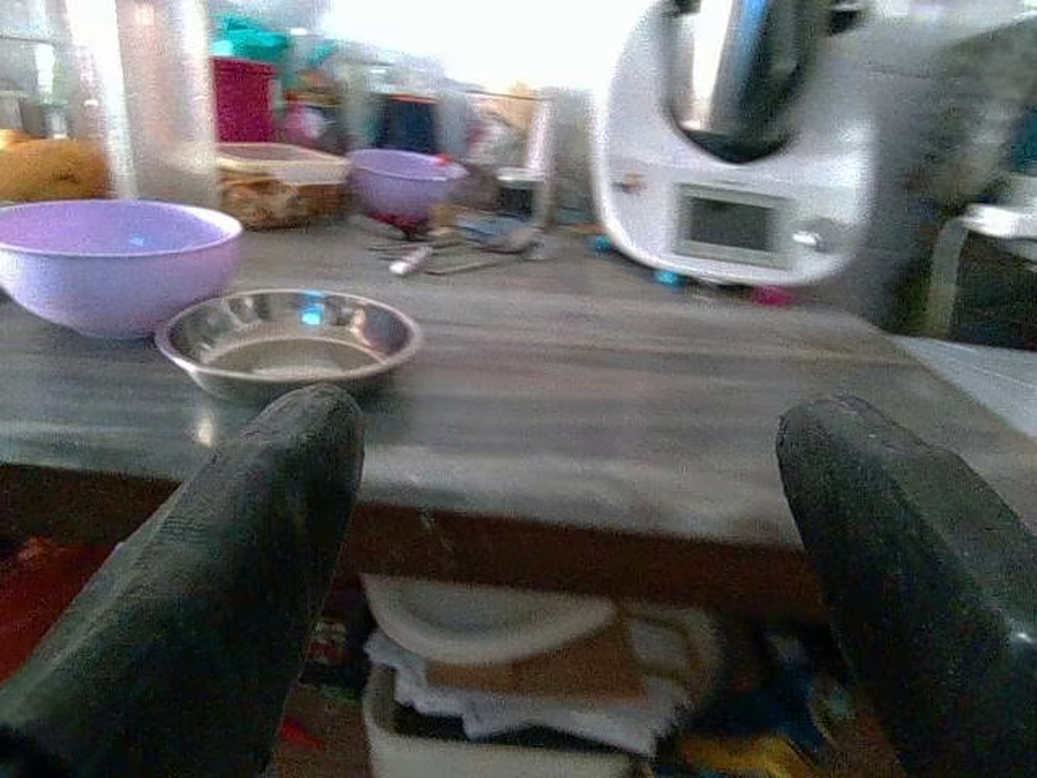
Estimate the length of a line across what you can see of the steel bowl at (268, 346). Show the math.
Real size ≈ 13.2 cm
Endpoints: (166, 356), (420, 332)
Apparent size = √((420 − 166)² + (356 − 332)²) = 255 px
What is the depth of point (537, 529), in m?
0.302
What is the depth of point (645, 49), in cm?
69.6
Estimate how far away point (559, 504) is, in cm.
30.2
